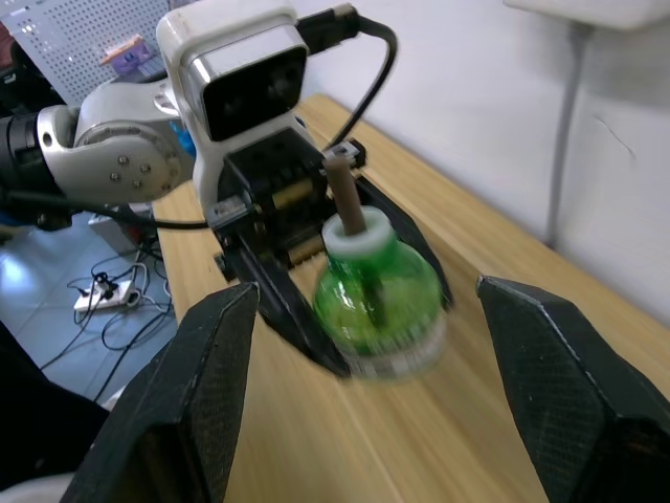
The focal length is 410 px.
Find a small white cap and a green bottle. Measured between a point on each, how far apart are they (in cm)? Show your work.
Small white cap: pixel (361, 245), depth ≈ 13.0 cm
Green bottle: pixel (378, 299), depth ≈ 13.4 cm
Gap across the image ≈ 1.8 cm
Depth gap = 13.4 − 13.0 = 0.4 cm
Straight-line distance = √(gap across the image² + depth gap²) = √(1.8² + 0.4²) = 1.8 cm
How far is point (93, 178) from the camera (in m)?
0.224
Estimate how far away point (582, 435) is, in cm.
6.4
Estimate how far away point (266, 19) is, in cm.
13.9
